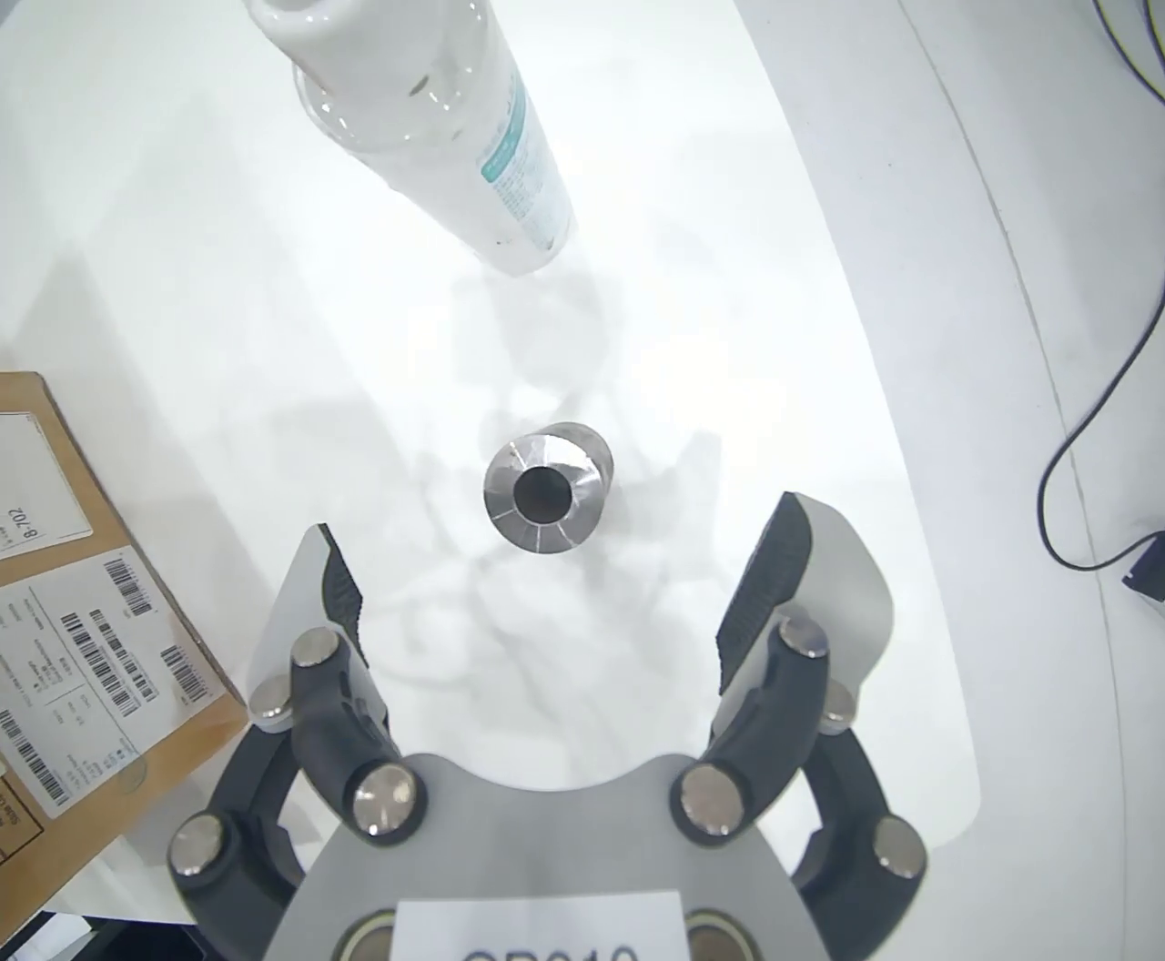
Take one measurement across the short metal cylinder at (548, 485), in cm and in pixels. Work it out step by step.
True size ≈ 3.6 cm
Edge pixels: (489, 466), (605, 504)
Apparent size = sqrt((605 - 489)^2 + (504 - 466)^2) = 122 px
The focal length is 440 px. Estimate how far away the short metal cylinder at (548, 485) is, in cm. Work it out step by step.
Depth = focal length * true size / apparent size = 440 * 3.6 / 122 = 13.0 cm
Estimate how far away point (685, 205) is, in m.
0.144
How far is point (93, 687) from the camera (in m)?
0.190
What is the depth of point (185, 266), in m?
0.185
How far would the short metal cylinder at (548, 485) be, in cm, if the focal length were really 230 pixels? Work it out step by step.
Depth = focal length * true size / apparent size = 230 * 3.6 / 122 = 6.8 cm
